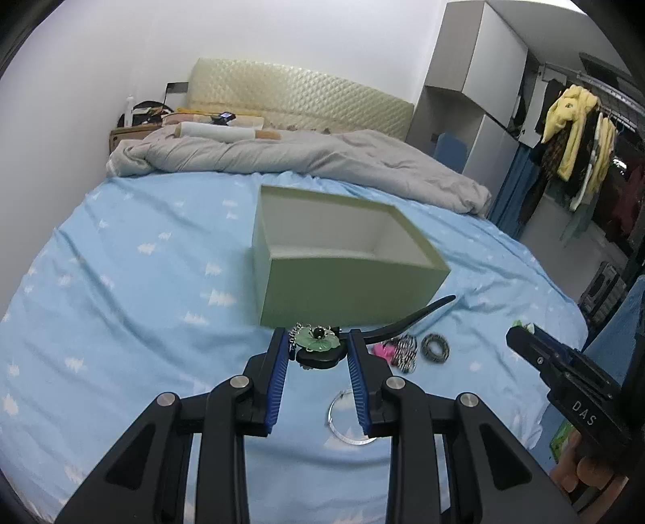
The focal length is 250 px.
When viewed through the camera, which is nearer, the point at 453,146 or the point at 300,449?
the point at 300,449

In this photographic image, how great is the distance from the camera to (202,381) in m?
0.206

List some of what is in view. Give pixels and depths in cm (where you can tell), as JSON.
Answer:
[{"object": "grey duvet", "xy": [306, 157], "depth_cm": 74.6}, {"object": "clothes rack", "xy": [581, 133]}, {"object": "bead chain", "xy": [400, 350]}, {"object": "thin silver bangle", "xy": [347, 419]}, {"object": "open green box", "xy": [343, 266], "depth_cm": 25.6}, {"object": "patterned ring", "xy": [435, 348]}]

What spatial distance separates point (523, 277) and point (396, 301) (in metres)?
0.684

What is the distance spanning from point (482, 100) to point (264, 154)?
1.905m

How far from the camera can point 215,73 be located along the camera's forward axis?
3.936ft

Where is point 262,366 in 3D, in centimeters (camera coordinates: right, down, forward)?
(-2.0, 3.5, 8.5)

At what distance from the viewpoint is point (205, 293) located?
12.20 inches

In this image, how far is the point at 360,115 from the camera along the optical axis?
1.658 meters

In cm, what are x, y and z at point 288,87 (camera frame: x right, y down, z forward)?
(-20.4, -131.2, 141.9)

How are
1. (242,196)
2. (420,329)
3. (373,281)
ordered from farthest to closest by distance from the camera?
(242,196) → (420,329) → (373,281)

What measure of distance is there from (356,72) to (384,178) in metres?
1.402

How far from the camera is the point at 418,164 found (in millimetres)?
1113

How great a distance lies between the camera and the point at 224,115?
1.085 meters

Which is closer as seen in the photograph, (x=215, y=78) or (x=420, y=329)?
(x=420, y=329)

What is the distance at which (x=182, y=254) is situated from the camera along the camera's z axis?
35.5 centimetres

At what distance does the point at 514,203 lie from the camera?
189.0cm

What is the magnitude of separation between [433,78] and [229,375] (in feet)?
7.783
